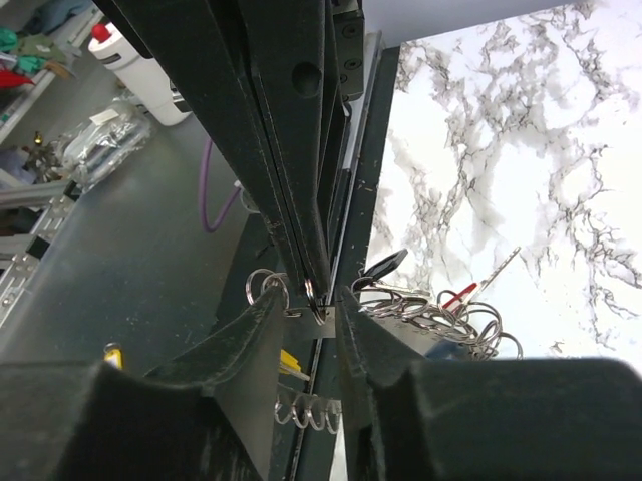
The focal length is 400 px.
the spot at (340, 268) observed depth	41.2 centimetres
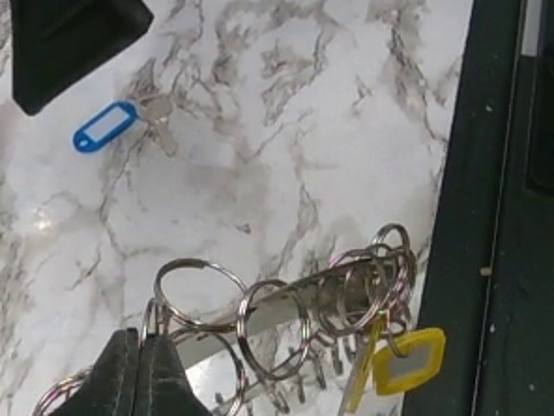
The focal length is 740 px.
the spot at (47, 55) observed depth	30.9 centimetres
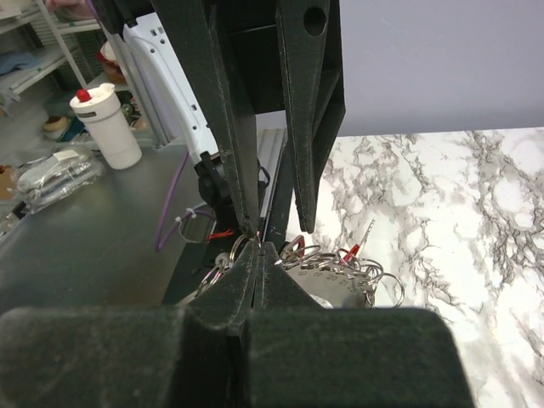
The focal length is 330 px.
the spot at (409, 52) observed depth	61.4 centimetres
